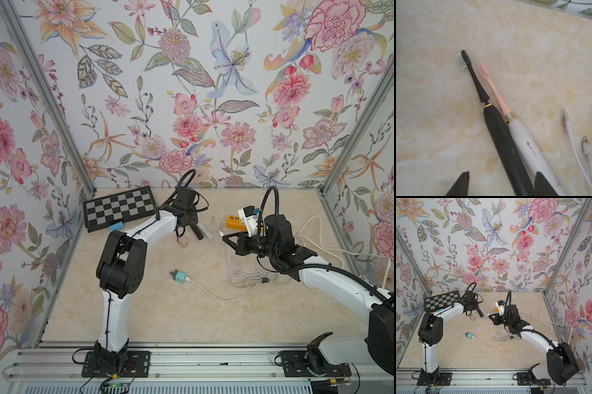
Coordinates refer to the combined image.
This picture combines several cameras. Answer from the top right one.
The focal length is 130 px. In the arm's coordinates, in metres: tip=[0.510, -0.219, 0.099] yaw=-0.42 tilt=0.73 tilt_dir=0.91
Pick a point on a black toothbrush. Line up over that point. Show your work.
Black toothbrush: pixel (503, 145)
Where the gripper would land: (489, 161)
Error right in the picture ≈ 0.014 m
Error up in the picture ≈ 0.020 m
Picture right, in the arm's axes = (cos(yaw), sin(yaw)) = (cos(-0.42), sin(-0.42)) = (0.913, -0.408)
Picture up, in the arm's axes = (-sin(yaw), cos(yaw)) = (0.408, 0.913)
Move = error right × picture right + error up × picture up = 0.014 × (0.913, -0.408) + 0.020 × (0.408, 0.913) = (0.021, 0.013) m
New position = tip + move = (0.510, -0.219) + (0.021, 0.013) = (0.531, -0.206) m
Distance to move = √(0.021² + 0.013²) = 0.025 m
Already lined up (within 0.02 m)? 0.025 ≥ 0.02, so no
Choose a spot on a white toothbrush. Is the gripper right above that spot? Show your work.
White toothbrush: pixel (527, 147)
Where the gripper would land: (489, 161)
Error right in the picture ≈ 0.045 m
Error up in the picture ≈ 0.017 m
Picture right, in the arm's axes = (cos(yaw), sin(yaw)) = (cos(-0.42), sin(-0.42)) = (0.913, -0.408)
Picture up, in the arm's axes = (-sin(yaw), cos(yaw)) = (0.408, 0.913)
Move = error right × picture right + error up × picture up = 0.045 × (0.913, -0.408) + 0.017 × (0.408, 0.913) = (0.048, -0.003) m
New position = tip + move = (0.510, -0.219) + (0.048, -0.003) = (0.558, -0.222) m
Distance to move = √(0.048² + (-0.003)²) = 0.048 m
Lined up (within 0.02 m)? 0.048 ≥ 0.02, so no
